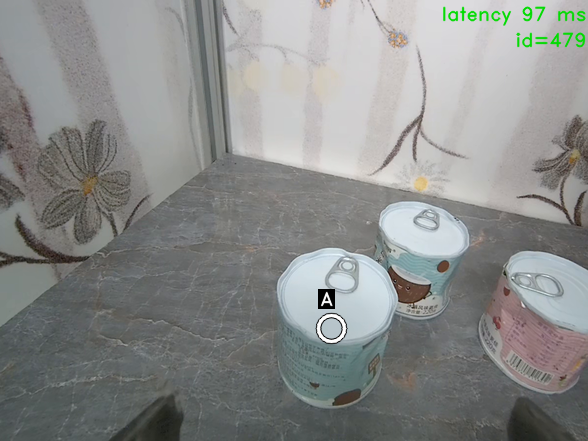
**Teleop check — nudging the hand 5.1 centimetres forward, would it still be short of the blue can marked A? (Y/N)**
Y.

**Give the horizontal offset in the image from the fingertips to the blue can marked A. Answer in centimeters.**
I'd say 0.4 centimetres to the left.

